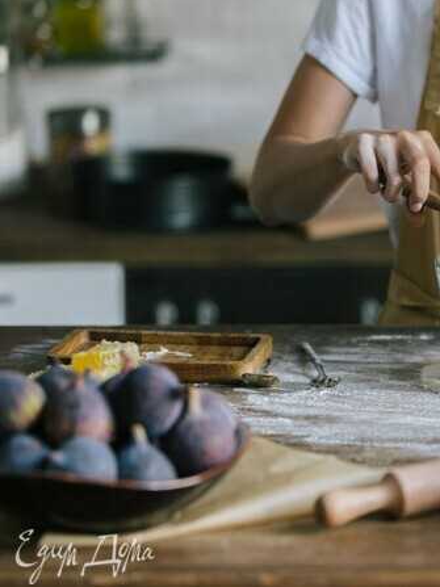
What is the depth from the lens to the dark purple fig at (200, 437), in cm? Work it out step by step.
Opposite edges: (196, 388), (196, 474)
Physical span across the view ≈ 6.4 cm
Span in the image = 474 - 388 = 86 px
Focal length ≈ 1810 px
Distance = focal length * physical span / span in the image = 1810 * 6.4 / 86 = 134.7 cm
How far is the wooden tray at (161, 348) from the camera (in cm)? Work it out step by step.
Opposite edges: (49, 352), (271, 359)
Physical span across the view ≈ 22.6 cm
Span in the image = sqrt((271 - 49)^2 + (359 - 352)^2) = 222 px
Distance = focal length * physical span / span in the image = 1810 * 22.6 / 222 = 184.3 cm
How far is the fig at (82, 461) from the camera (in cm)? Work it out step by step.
Opposite edges: (49, 454), (118, 465)
Physical span across the view ≈ 5.1 cm
Span in the image = sqrt((118 - 49)^2 + (465 - 454)^2) = 70 px
Distance = focal length * physical span / span in the image = 1810 * 5.1 / 70 = 131.9 cm
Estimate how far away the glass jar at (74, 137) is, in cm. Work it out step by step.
Opposite edges: (47, 134), (110, 134)
Physical span across the view ≈ 11.4 cm
Span in the image = 110 - 47 = 63 px
Distance = focal length * physical span / span in the image = 1810 * 11.4 / 63 = 327.5 cm
